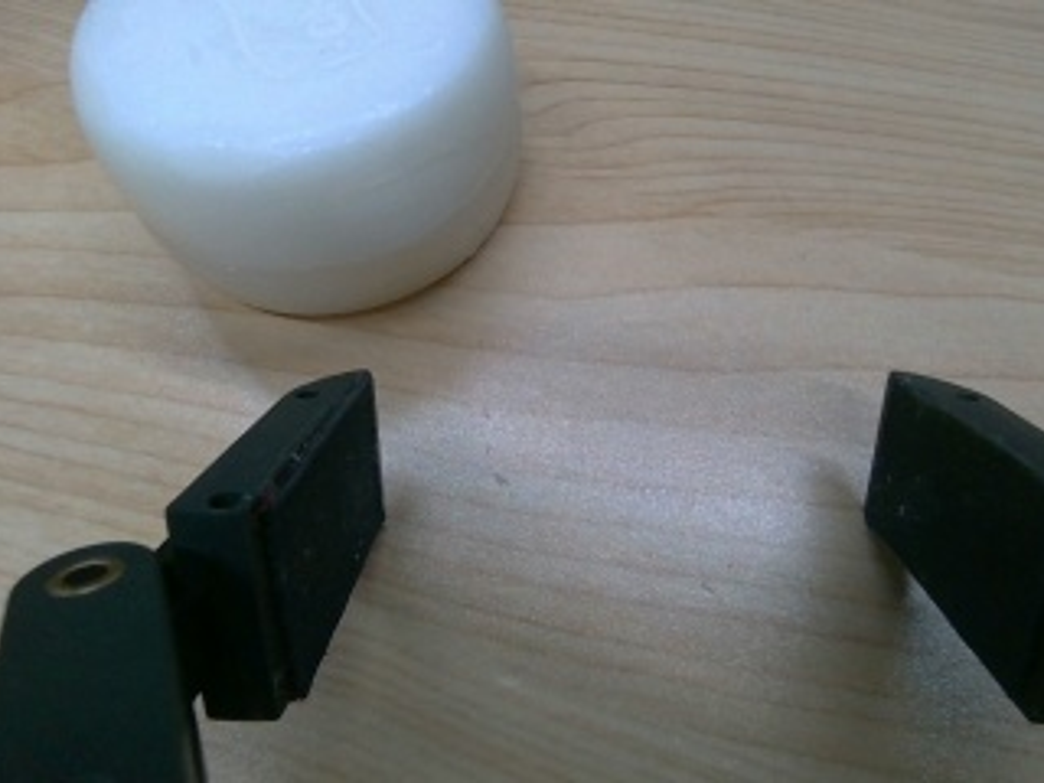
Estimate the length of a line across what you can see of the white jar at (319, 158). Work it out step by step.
True size ≈ 5.9 cm
Edges: (99, 158), (517, 158)
Size in the image = 517 - 99 = 418 px
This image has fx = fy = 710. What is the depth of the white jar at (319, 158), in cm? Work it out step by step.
Depth = focal length * true size / size in the image = 710 * 5.9 / 418 = 10.0 cm
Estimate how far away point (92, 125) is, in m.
0.097
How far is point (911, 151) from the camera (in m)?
0.139
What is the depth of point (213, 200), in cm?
9.4
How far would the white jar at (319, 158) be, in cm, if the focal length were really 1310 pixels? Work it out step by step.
Depth = focal length * true size / size in the image = 1310 * 5.9 / 418 = 18.5 cm
